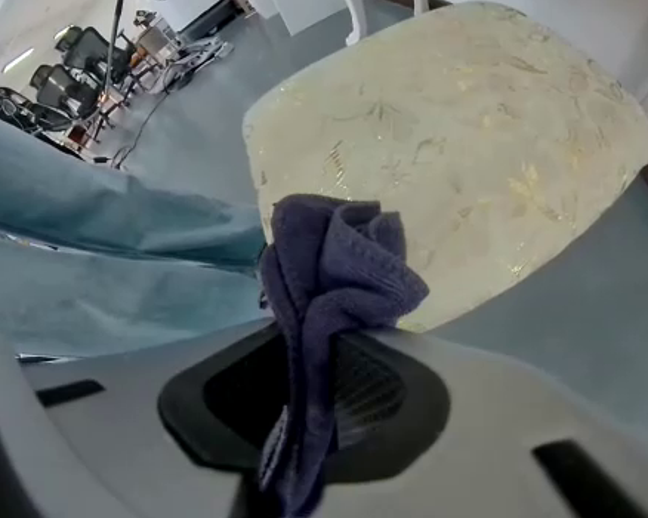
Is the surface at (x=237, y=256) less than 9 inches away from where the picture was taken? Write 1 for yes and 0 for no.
0
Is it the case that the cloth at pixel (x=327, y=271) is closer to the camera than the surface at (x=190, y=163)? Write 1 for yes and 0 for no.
1
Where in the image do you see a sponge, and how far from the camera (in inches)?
I can't spot any sponge.
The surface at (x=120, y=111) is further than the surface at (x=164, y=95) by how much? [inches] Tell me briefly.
Depth-wise, the surface at (x=120, y=111) exceeds the surface at (x=164, y=95) by 19.1 inches.
